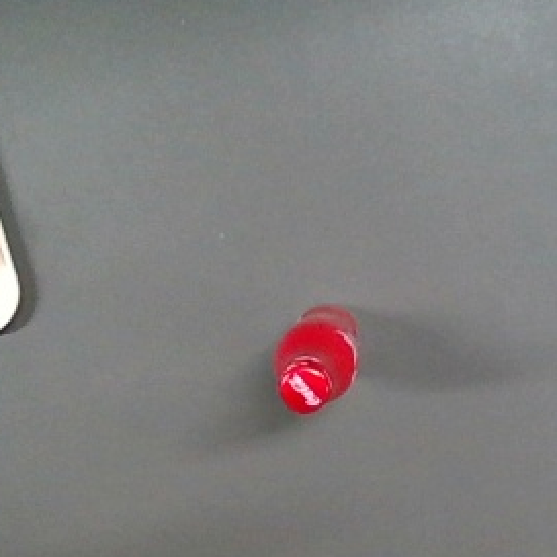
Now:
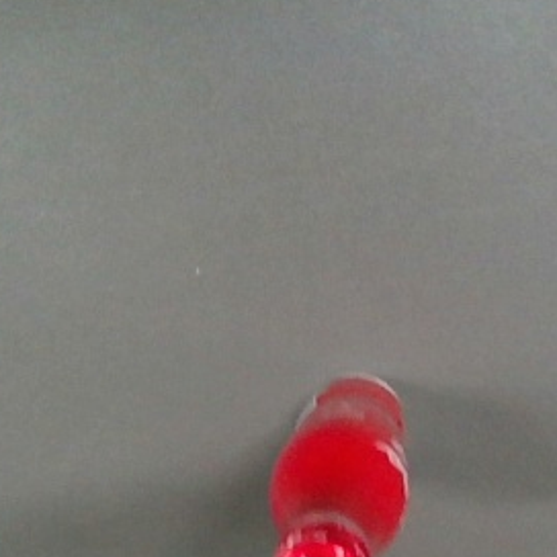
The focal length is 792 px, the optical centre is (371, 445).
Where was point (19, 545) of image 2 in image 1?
[99, 425]
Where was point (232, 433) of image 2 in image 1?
[245, 345]
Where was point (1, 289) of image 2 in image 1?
[90, 249]
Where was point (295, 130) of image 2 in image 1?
[285, 143]
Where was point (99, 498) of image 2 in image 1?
[155, 391]
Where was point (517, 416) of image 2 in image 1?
[434, 331]
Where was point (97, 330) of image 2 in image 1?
[154, 276]
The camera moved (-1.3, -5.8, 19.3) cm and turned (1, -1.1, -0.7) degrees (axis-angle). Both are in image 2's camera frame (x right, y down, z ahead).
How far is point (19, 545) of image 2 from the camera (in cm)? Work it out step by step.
Same point in image 1: (99, 425)
Lens distortion: small
Without the rotation = (99, 425) rotated by (-1, 1.1, 0.7) degrees = (116, 436)
Disparity in y = 436 − 545 = -109 px
Pixels from centre = 436 − 445 = -9 px
Depth = (focal length × move down − pixels from centre × move ahead) / disparity = (792 × (-5.8) − (-9) × 19.3) / (-109) = (-4593.6 − (-173.7)) / (-109) = -4419.9 / (-109) = 40.5 cm
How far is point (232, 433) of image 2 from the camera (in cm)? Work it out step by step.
Same point in image 1: (245, 345)
Lens distortion: small
Without the rotation = (245, 345) rotated by (-1, 1.1, 0.7) degrees = (262, 358)
Disparity in y = 358 − 433 = -75 px
Pixels from centre = 358 − 445 = -87 px
Depth = (focal length × move down − pixels from centre × move ahead) / disparity = (792 × (-5.8) − (-87) × 19.3) / (-75) = (-4593.6 − (-1679.1)) / (-75) = -2914.5 / (-75) = 38.9 cm
